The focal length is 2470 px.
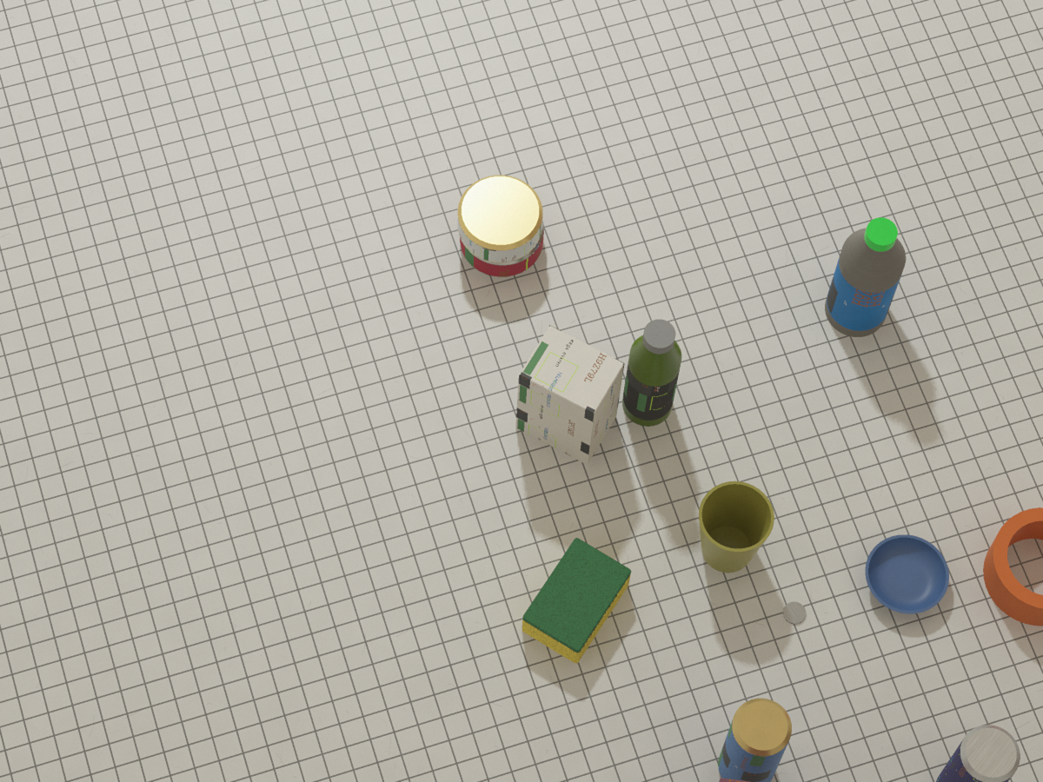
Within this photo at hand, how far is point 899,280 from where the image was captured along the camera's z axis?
240.7cm

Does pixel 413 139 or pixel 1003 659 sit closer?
pixel 1003 659

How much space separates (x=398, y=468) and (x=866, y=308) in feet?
1.59

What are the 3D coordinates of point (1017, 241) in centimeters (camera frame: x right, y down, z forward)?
(50.9, -15.3, 253.9)

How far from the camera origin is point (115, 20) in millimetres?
2620

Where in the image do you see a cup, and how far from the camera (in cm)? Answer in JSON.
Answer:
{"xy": [734, 525], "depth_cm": 239.4}

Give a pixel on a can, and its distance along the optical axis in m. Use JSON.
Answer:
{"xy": [500, 218], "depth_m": 2.455}

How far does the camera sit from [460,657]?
7.676 ft

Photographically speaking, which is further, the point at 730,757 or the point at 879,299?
the point at 879,299

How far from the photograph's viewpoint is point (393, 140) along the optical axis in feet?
8.43

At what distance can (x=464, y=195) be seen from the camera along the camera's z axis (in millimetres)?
2466

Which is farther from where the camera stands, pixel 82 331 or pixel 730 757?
pixel 82 331

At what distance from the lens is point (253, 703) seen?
2316 mm

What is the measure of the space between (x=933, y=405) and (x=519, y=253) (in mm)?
439

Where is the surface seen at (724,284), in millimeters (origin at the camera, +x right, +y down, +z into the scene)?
(206, -108, 2510)

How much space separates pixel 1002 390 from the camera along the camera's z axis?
2.47 meters

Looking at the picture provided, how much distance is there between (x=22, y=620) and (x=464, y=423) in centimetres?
46.6

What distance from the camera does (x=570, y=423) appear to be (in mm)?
2358

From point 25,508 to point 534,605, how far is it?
19.83 inches
